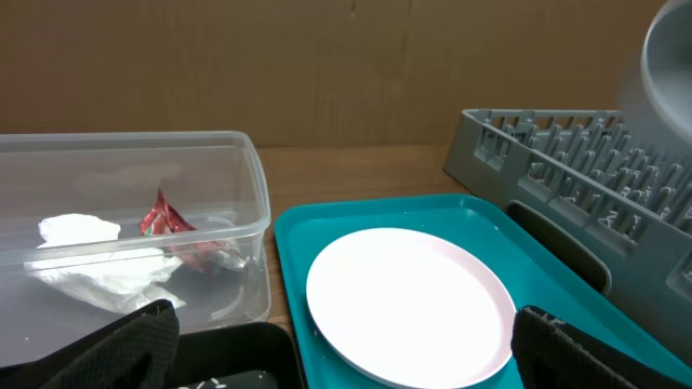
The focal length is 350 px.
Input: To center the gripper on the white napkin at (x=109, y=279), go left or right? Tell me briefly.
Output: Left, as far as I can tell.
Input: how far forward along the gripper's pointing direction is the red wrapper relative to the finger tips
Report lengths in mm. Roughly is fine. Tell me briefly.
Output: About 231 mm.
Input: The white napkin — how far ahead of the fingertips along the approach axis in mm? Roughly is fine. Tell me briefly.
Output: Roughly 142 mm.
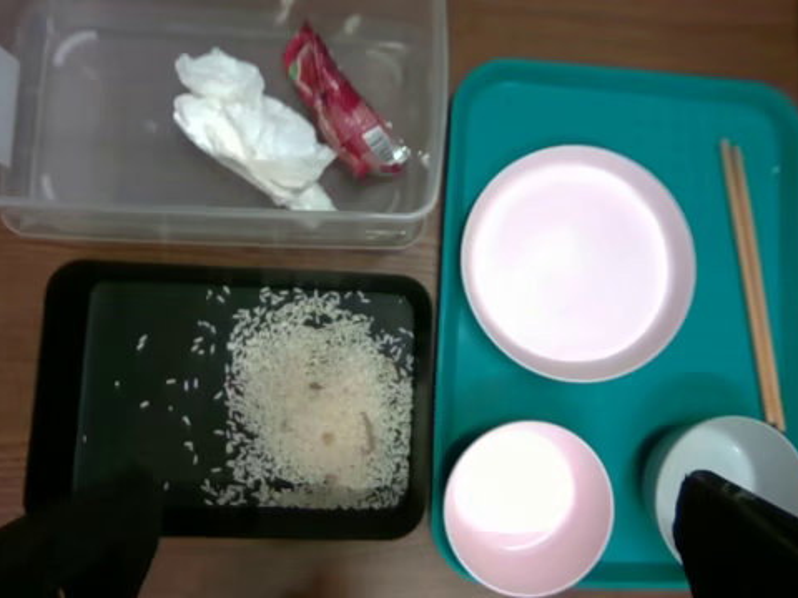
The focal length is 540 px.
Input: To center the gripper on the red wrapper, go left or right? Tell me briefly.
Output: Left, as far as I can tell.
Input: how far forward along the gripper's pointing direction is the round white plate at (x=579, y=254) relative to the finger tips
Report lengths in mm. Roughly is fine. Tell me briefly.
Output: About 336 mm.
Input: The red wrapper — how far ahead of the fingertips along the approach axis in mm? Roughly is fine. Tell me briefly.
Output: Roughly 361 mm.
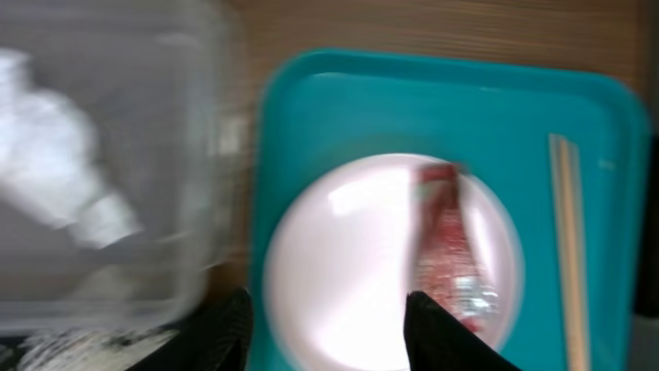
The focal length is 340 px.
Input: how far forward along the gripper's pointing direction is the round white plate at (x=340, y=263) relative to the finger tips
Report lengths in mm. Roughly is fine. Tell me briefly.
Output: About 132 mm.
